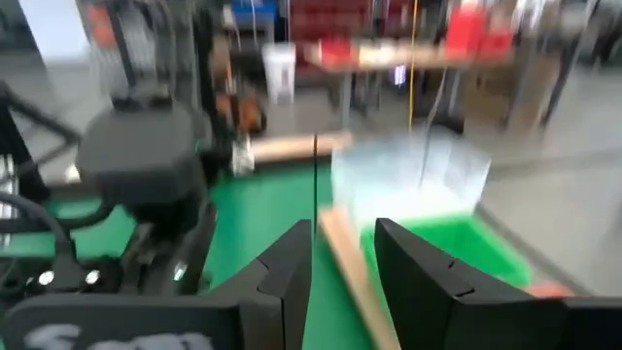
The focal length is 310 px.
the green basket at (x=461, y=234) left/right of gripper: Right.
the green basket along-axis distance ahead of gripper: 0.254 meters.
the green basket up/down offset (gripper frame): Down 0.155 meters.
